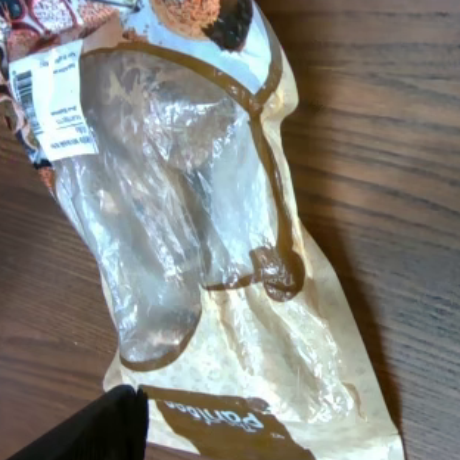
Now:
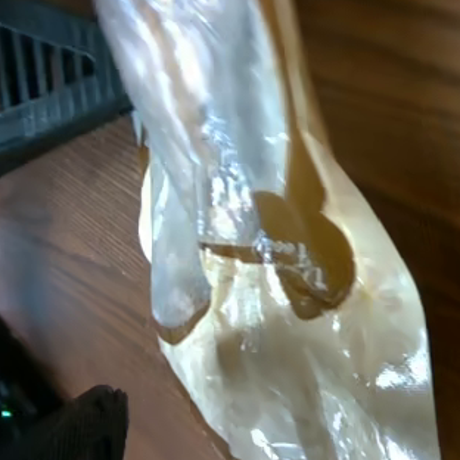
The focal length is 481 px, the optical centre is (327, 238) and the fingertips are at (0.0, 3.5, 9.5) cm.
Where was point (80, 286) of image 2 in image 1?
[17, 365]
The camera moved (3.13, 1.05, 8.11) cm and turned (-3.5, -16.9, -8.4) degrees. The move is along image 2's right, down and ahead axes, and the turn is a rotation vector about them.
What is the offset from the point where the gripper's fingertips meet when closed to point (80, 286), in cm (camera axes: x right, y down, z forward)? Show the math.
Same point in image 1: (17, 365)
Lens distortion: small
With the camera's turn undone = (17, 365) rotated by (3.5, 16.9, 8.4) degrees = (181, 289)
Shift in x = 181 - 80 = 101 px
Pixels from centre = 181 - 327 = -146 px
Depth = (focal length * move right - pixels from centre * move ahead) / shift = (481 * 3.13 - (-146) * 8.11) / 101 = (1505.53 - (-1184.06)) / 101 = 2689.59 / 101 = 26.6 cm
Right of the camera = (x - centre x) * depth / focal length = (80 - 327) * 26.6 / 481 = -13.7 cm
Down from the camera = (y - centre y) * depth / focal length = (286 - 238) * 26.6 / 481 = 2.7 cm
Offset = (right, down, depth) - fingertips = (-13.7, 2.7, 26.6) - (0.0, 3.5, 9.5) = (-13.7, -0.8, 17.1) cm
Would the fingertips close on that exact spot? no
